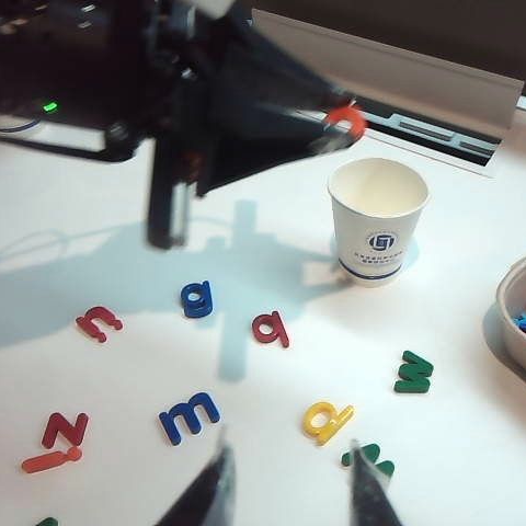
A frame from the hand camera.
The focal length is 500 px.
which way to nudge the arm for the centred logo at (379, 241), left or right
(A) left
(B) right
B
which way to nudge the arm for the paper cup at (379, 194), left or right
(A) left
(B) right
B
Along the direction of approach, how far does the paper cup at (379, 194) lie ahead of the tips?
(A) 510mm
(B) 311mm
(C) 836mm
B
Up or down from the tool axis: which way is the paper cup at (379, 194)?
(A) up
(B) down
B
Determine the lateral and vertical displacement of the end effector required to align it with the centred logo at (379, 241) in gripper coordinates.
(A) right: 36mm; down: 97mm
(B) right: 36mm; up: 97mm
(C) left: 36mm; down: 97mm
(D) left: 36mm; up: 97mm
A
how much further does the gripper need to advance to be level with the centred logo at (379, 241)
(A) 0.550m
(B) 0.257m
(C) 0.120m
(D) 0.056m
B
